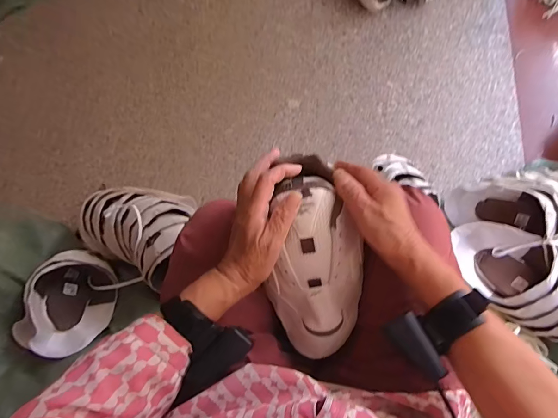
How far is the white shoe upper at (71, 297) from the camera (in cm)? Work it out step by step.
Edge pixels: (64, 251), (64, 358)
Real span ≈ 23.2 cm
Span in pixels = 358 - 251 = 107 px
Focal length ≈ 360 px
Distance = focal length * real span / span in pixels = 360 * 23.2 / 107 = 78.1 cm
